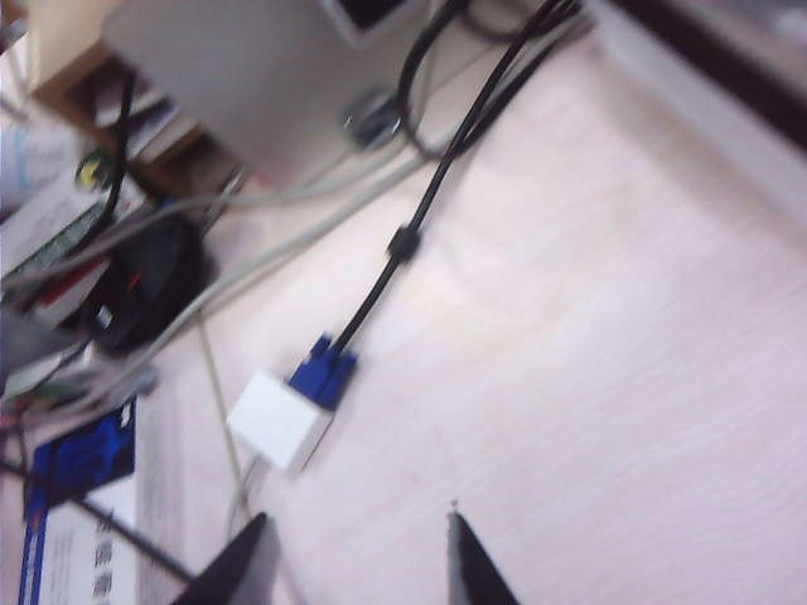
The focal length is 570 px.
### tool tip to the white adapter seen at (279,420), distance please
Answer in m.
0.243 m

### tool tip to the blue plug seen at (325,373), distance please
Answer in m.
0.235 m

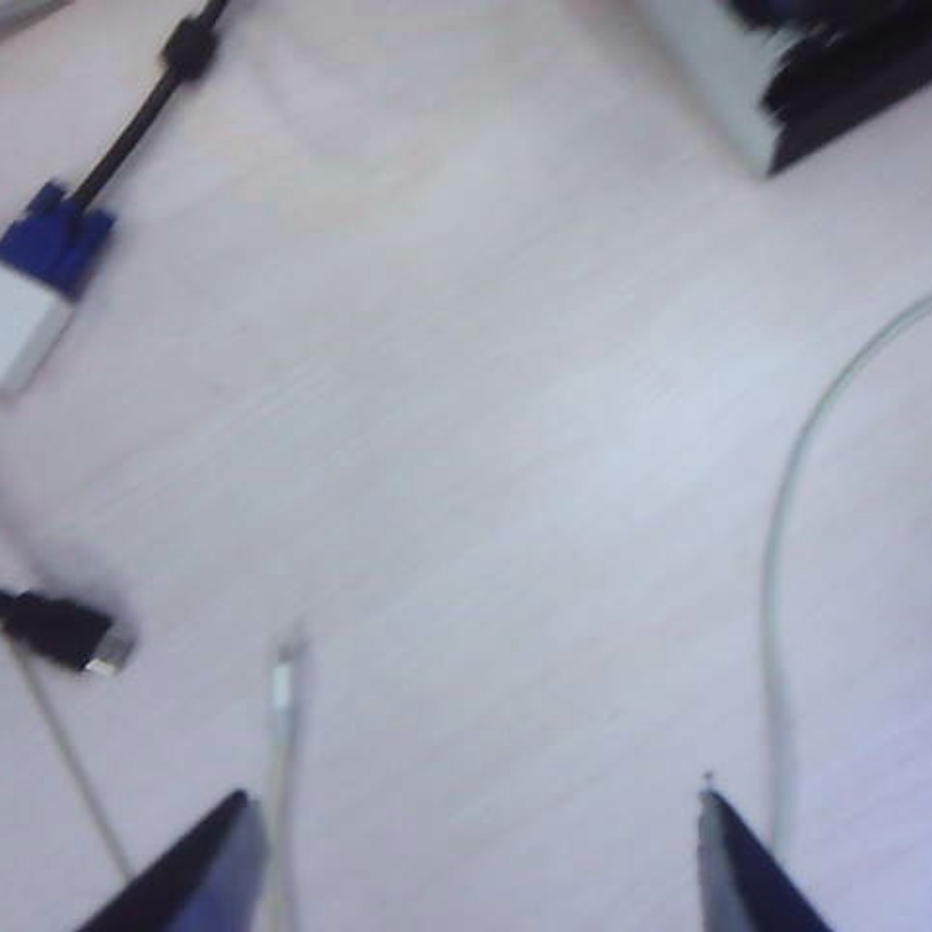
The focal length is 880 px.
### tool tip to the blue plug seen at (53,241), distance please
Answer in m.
0.315 m

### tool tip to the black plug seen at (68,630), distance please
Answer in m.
0.253 m

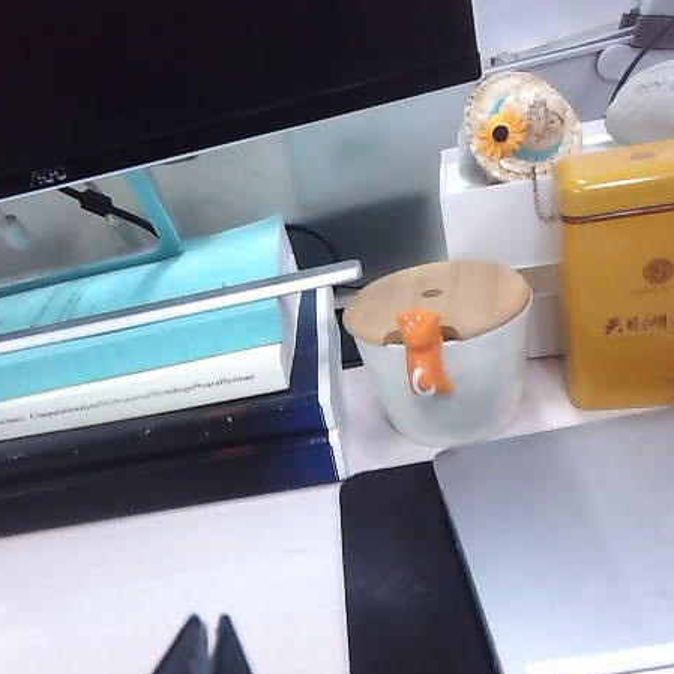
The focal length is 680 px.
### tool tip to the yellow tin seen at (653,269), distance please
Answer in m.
0.331 m

